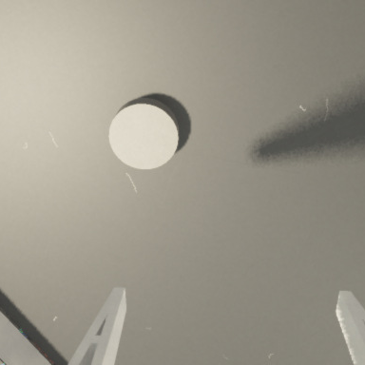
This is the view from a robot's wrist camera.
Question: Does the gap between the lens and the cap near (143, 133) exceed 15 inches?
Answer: nope

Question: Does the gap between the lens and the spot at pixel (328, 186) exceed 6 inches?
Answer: yep

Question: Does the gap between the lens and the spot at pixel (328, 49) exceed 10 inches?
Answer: nope

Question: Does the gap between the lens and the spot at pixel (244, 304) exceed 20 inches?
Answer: nope

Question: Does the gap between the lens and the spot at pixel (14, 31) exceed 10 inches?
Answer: nope

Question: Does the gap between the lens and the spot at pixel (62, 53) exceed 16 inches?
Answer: nope

